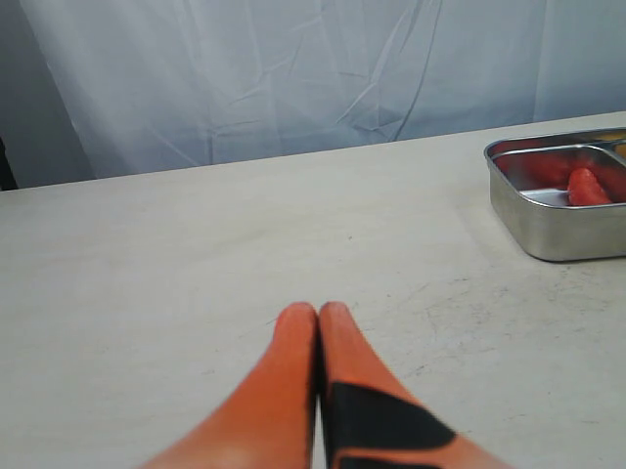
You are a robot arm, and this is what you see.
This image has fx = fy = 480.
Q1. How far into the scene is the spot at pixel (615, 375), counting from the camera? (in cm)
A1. It's 33.2 centimetres away.

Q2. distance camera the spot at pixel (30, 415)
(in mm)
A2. Roughly 354 millimetres.

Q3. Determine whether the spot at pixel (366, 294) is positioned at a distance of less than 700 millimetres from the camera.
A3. Yes

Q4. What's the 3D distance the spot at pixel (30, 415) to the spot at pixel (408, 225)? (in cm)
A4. About 37.4 centimetres.

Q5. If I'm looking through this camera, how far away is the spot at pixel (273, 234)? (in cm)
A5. Somewhere near 52.6 centimetres.

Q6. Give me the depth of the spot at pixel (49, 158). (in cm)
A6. Maybe 77.1 centimetres.

